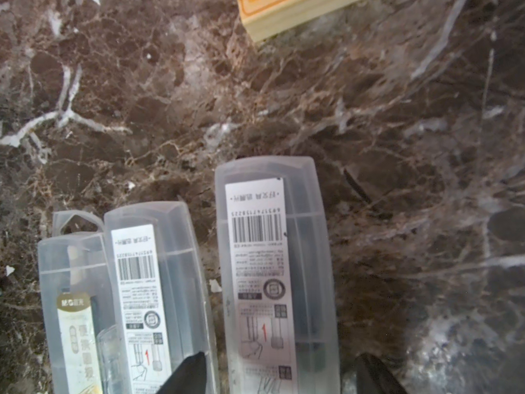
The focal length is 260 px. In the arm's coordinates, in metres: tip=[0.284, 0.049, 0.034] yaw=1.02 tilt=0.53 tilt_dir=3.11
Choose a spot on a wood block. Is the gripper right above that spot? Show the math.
Wood block: at (312, 0)
Spot straight below the gripper: (285, 358)
Offset right in the image ≈ 0.010 m
Offset up in the image ≈ 0.129 m
Image right, in the arm's axes = (cos(yaw), sin(yaw)) = (cos(1.02), sin(1.02)) = (0.523, 0.852)
Image up, in the arm's axes = (-sin(yaw), cos(yaw)) = (-0.852, 0.523)
Move = offset right * image right + offset up * image up = 0.010 * (0.523, 0.852) + 0.129 * (-0.852, 0.523) = (-0.105, 0.076) m
Goal = tip + move = (0.284, 0.049) + (-0.105, 0.076) = (0.179, 0.125) m
Distance to move = sqrt((-0.105)^2 + 0.076^2) = 0.130 m
Lined up (within 0.02 m)? 0.130 >= 0.02, so no
